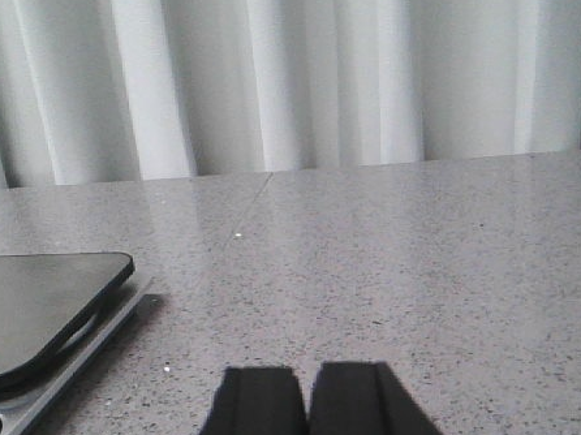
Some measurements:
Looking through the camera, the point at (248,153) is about 0.78 metres away.
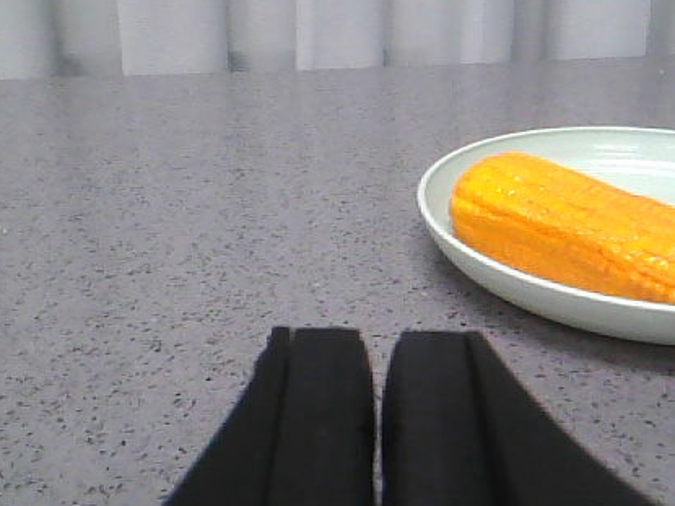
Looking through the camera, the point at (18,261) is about 0.37 metres away.
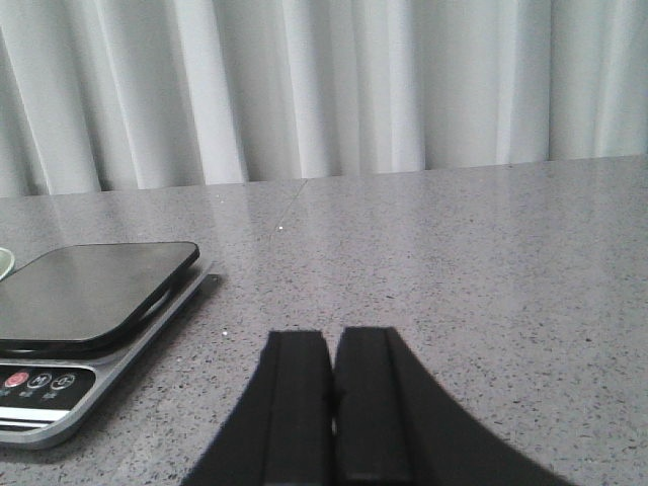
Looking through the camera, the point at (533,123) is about 0.66 metres away.
